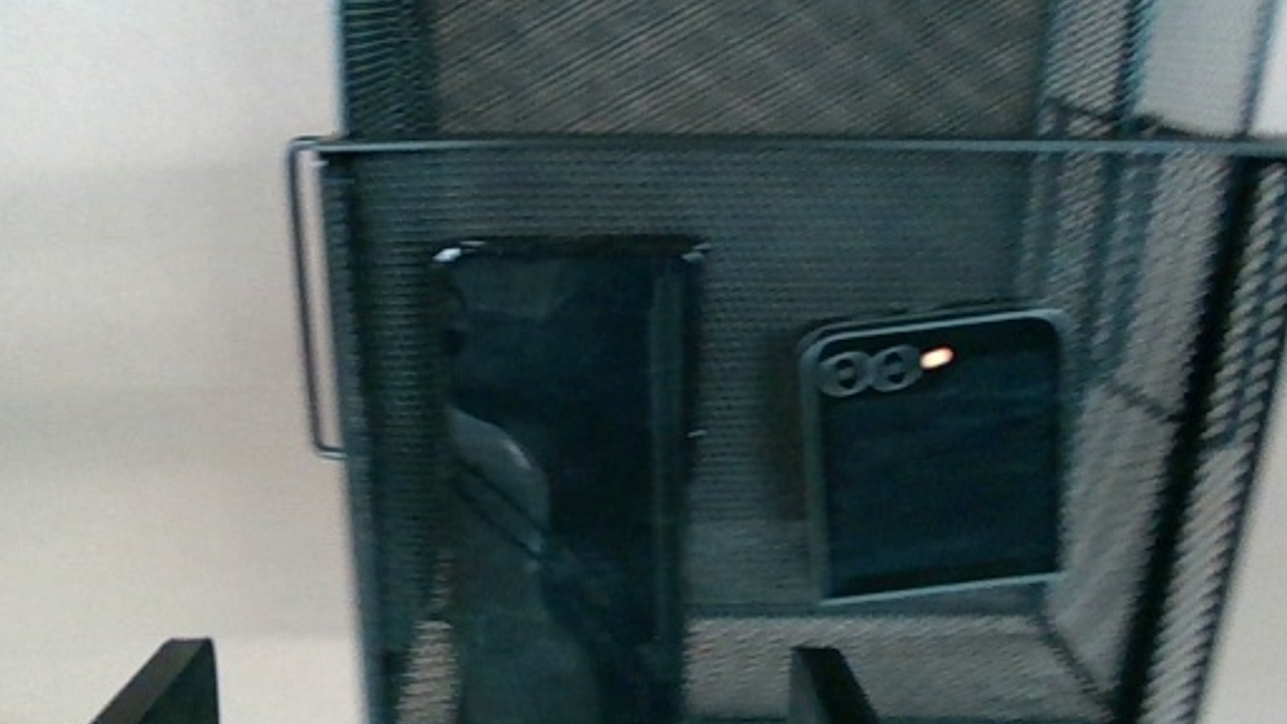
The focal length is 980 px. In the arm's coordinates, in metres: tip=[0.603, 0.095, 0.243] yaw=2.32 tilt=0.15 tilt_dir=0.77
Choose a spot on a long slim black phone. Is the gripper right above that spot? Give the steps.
Long slim black phone: pixel (564, 488)
Spot straight below the gripper: (532, 426)
Gap right in the picture ≈ 0.008 m
Gap up in the picture ≈ -0.019 m
Picture right, in the arm's axes = (cos(yaw), sin(yaw)) = (cos(2.32), sin(2.32)) = (-0.681, 0.732)
Picture up, in the arm's axes = (-sin(yaw), cos(yaw)) = (-0.732, -0.681)
Move = gap right · picture right + gap up · picture up = 0.008 · (-0.681, 0.732) + (-0.019) · (-0.732, -0.681) = (0.008, 0.019) m
Goal = tip + move = (0.603, 0.095) + (0.008, 0.019) = (0.611, 0.114) m
Distance to move = √(0.008² + 0.019²) = 0.021 m
Lined up (within 0.02 m)? 0.021 ≥ 0.02, so no
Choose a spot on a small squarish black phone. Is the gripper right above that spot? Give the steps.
Small squarish black phone: pixel (941, 456)
Spot straight below the gripper: (532, 426)
Gap right in the picture ≈ 0.113 m
Gap up in the picture ≈ -0.008 m
Picture right, in the arm's axes = (cos(yaw), sin(yaw)) = (cos(2.32), sin(2.32)) = (-0.681, 0.732)
Picture up, in the arm's axes = (-sin(yaw), cos(yaw)) = (-0.732, -0.681)
Move = gap right · picture right + gap up · picture up = 0.113 · (-0.681, 0.732) + (-0.008) · (-0.732, -0.681) = (-0.071, 0.088) m
Goal = tip + move = (0.603, 0.095) + (-0.071, 0.088) = (0.532, 0.183) m
Distance to move = √((-0.071)² + 0.088²) = 0.113 m
Lined up (within 0.02 m)? 0.113 ≥ 0.02, so no
